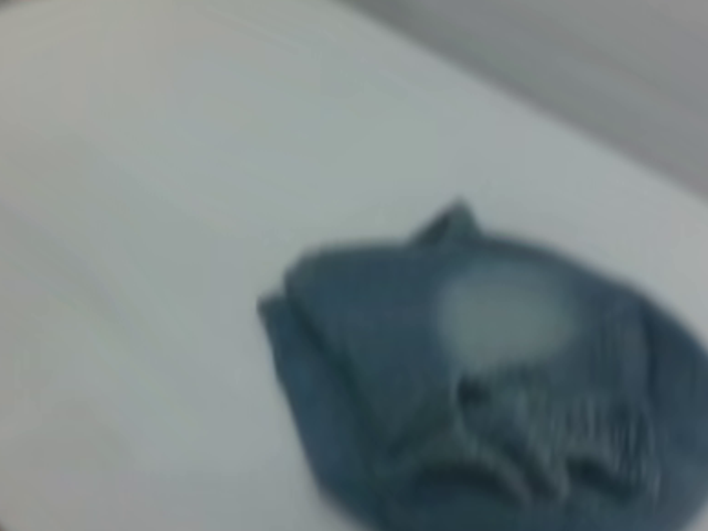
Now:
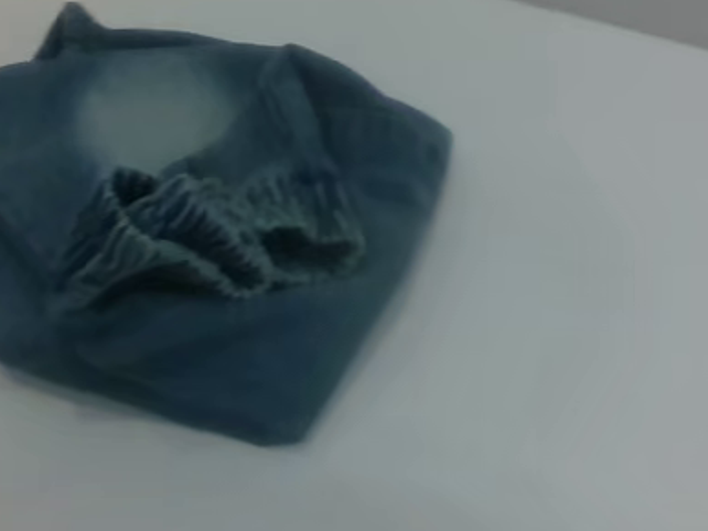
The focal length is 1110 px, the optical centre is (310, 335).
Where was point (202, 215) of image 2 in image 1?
[524, 432]
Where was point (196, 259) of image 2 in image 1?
[508, 466]
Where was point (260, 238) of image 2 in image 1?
[566, 462]
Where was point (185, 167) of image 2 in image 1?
[518, 373]
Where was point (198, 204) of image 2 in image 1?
[523, 419]
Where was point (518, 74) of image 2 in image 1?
out of view
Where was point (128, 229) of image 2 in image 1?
[461, 429]
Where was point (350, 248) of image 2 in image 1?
[643, 490]
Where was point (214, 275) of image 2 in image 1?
[519, 485]
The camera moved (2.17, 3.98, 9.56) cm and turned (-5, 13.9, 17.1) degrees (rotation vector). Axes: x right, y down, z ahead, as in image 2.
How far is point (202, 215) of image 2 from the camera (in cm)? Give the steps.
Same point in image 1: (524, 432)
Lens distortion: small
Corrected for the turn = (524, 432) rotated by (5, -13.9, -17.1) degrees = (260, 309)
Disparity in y = 309 - 215 = 94 px
Pixels from centre = 309 - 335 = -26 px
Depth = (focal length * move down - pixels from centre * move ahead) / disparity = (1110 * 3.98 - (-26) * 9.56) / 94 = (4417.8 - (-248.56)) / 94 = 4666.36 / 94 = 49.6 cm
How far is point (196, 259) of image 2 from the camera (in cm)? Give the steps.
Same point in image 1: (508, 466)
Lens distortion: small
Corrected for the turn = (508, 466) rotated by (5, -13.9, -17.1) degrees = (255, 345)
Disparity in y = 345 - 259 = 86 px
Pixels from centre = 345 - 335 = 10 px
Depth = (focal length * move down - pixels from centre * move ahead) / disparity = (1110 * 3.98 - 10 * 9.56) / 86 = (4417.8 - 95.6) / 86 = 4322.2 / 86 = 50.3 cm
